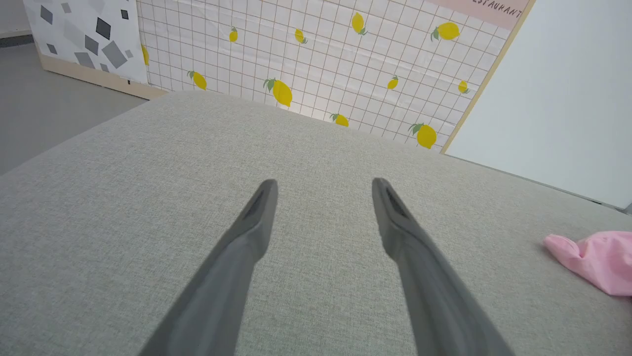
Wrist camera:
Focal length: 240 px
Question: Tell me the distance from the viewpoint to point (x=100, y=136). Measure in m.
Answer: 0.292

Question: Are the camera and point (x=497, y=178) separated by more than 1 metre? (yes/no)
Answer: no

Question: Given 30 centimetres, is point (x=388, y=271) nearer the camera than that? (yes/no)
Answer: yes

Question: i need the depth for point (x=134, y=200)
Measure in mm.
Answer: 223

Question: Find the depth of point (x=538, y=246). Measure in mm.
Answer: 287

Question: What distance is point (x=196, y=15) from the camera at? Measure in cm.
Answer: 84.7

